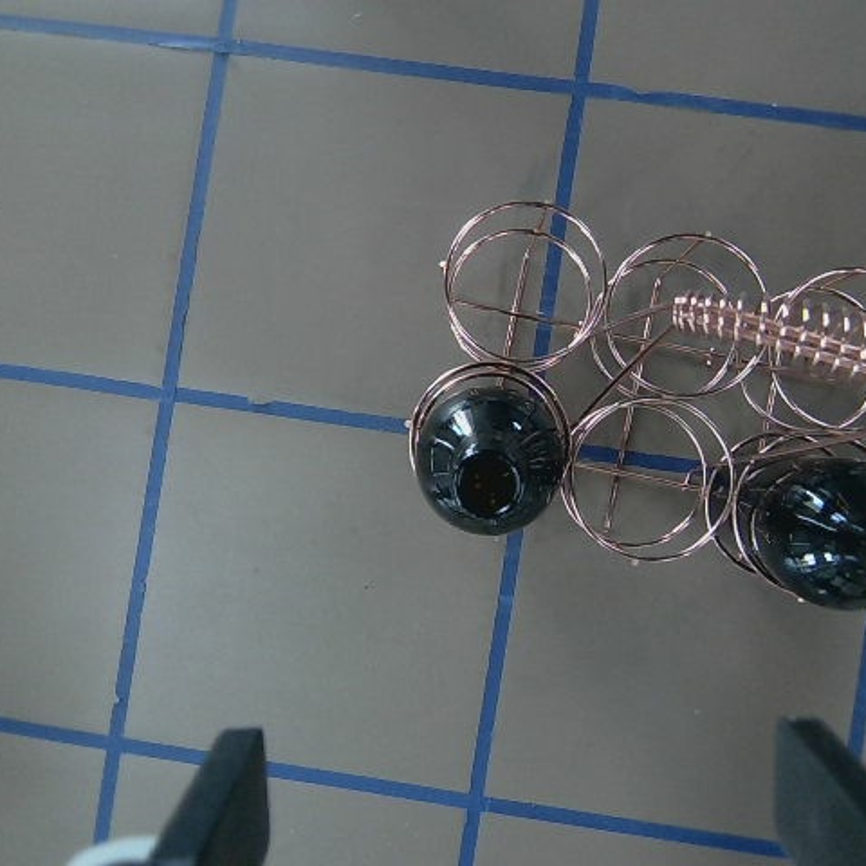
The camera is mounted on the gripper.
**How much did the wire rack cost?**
The photo can't tell me what the rack cost.

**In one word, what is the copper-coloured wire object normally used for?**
Holding

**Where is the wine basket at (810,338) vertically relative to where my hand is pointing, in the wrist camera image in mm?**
That's 75 millimeters up, gripper frame.

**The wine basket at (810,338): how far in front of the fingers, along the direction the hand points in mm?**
That'd be 81 millimeters.

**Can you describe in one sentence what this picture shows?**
A copper-coloured wire rack with round holders, two of them filled with shiny dark rounded objects, sits on a grey surface marked with a grid of blue tape, with dark gripper fingers at the bottom edge.

